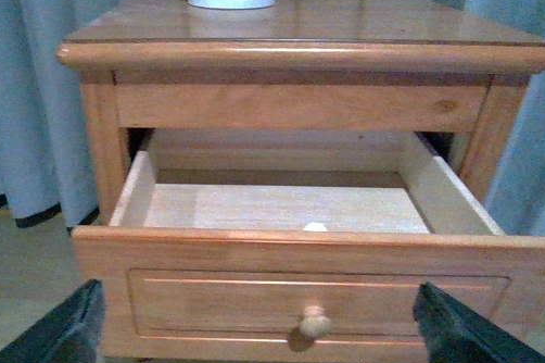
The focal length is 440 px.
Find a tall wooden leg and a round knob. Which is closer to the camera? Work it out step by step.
Tall wooden leg: pixel (502, 102), depth ≈ 42.8 cm
Round knob: pixel (316, 325), depth ≈ 34.8 cm
Depths: 34.8 < 42.8
Closer to the camera: round knob
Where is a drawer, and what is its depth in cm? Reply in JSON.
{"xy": [296, 239], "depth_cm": 32.5}
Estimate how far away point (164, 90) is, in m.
0.451
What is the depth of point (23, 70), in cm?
81.5
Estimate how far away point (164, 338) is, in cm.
38.4
